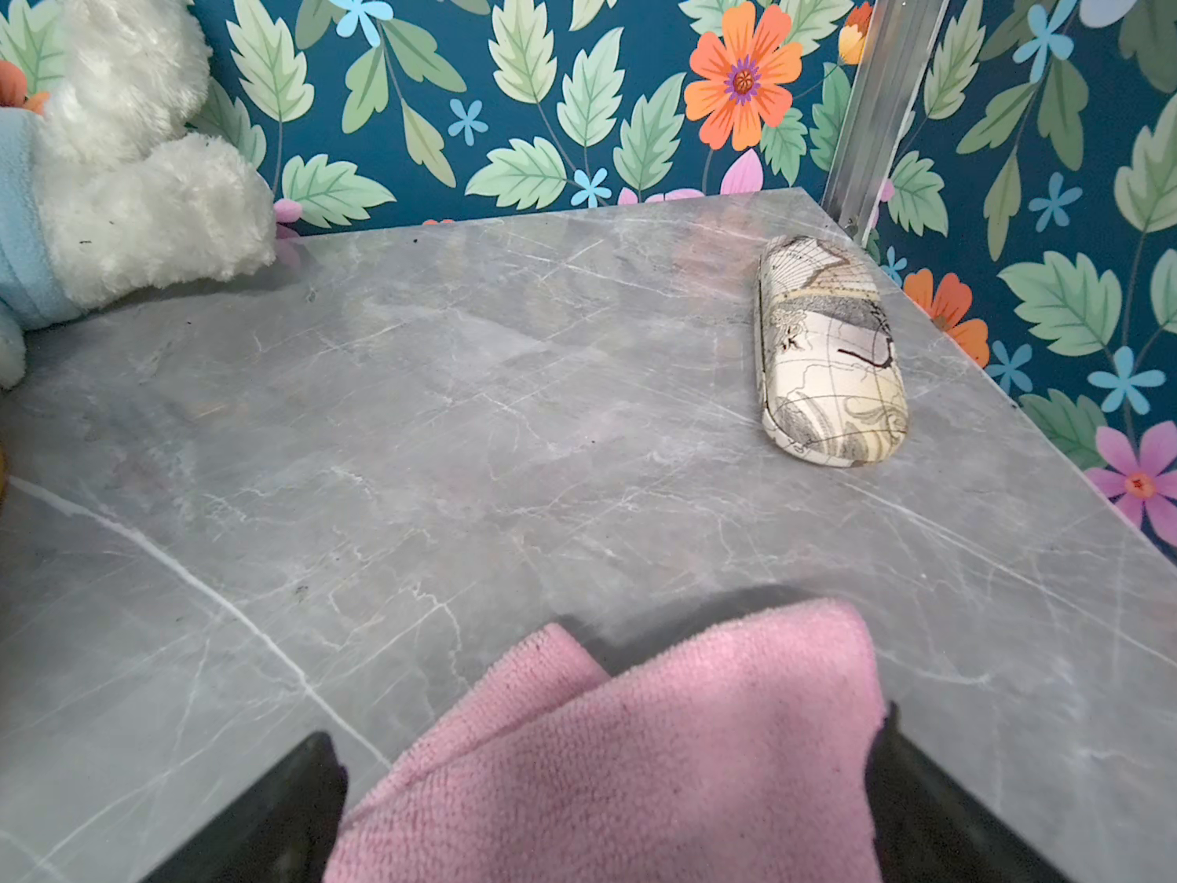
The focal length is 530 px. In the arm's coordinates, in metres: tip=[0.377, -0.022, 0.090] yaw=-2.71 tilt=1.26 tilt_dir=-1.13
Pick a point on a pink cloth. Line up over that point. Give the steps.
Pink cloth: at (648, 803)
Going straight down, the gripper lands at: (592, 828)
Gap right in the image ≈ 0.014 m
Gap up in the image ≈ 0.004 m
Image right, in the arm's axes = (cos(yaw), sin(yaw)) = (cos(-2.71), sin(-2.71)) = (-0.908, -0.418)
Image up, in the arm's axes = (-sin(yaw), cos(yaw)) = (0.418, -0.908)
Move = gap right × image right + gap up × image up = 0.014 × (-0.908, -0.418) + 0.004 × (0.418, -0.908) = (-0.011, -0.009) m
New position = tip + move = (0.377, -0.022) + (-0.011, -0.009) = (0.366, -0.031) m
Length of the move = √((-0.011)² + (-0.009)²) = 0.014 m
Lined up before the move (within 0.02 m)? 0.014 < 0.02, so yes
